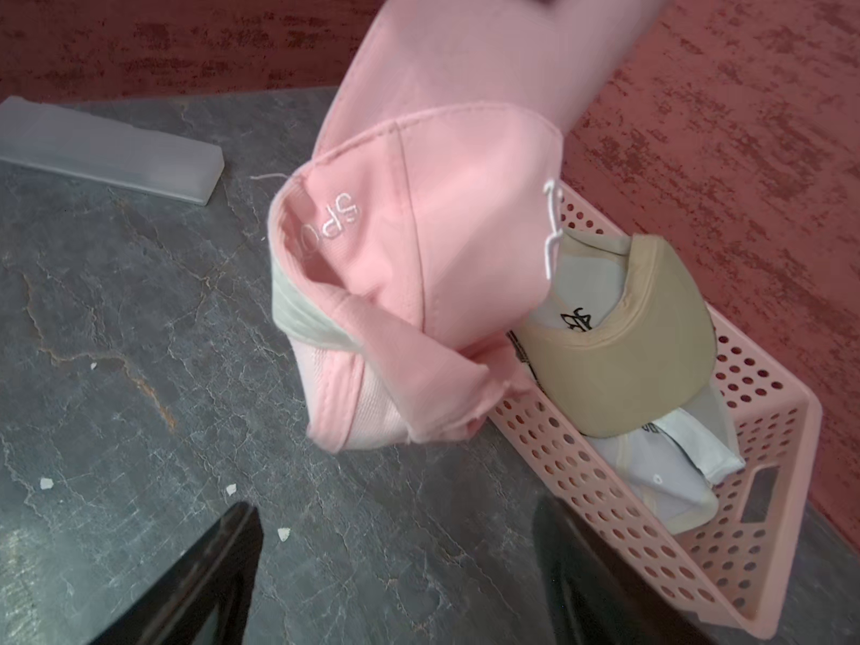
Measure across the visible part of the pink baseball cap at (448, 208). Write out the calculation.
Actual size ≈ 9.8 cm
Edges: (309, 162), (547, 242)
Size in the image = √((547 - 309)² + (242 - 162)²) = 251 px
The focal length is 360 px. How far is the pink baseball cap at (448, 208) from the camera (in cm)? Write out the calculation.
Depth = focal length · actual size / size in the image = 360 · 9.8 / 251 = 14.1 cm
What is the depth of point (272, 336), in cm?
33.6
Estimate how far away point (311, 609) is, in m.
0.241
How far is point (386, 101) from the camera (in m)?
0.129
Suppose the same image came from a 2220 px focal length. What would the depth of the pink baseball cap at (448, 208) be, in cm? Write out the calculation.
Depth = focal length · actual size / size in the image = 2220 · 9.8 / 251 = 86.7 cm
